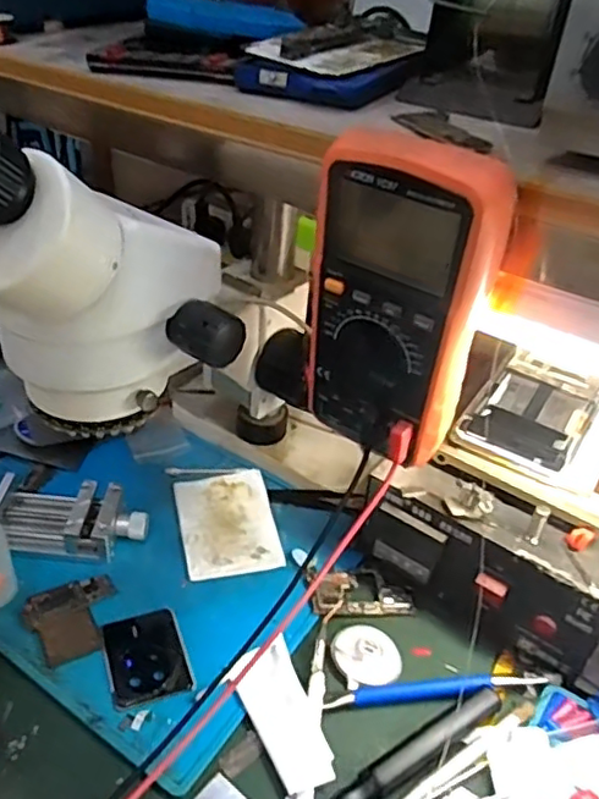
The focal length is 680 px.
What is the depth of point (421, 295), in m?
0.344
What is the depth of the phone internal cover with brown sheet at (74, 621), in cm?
46.7
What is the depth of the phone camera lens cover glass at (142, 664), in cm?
44.9
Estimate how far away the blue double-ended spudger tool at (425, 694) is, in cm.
42.6
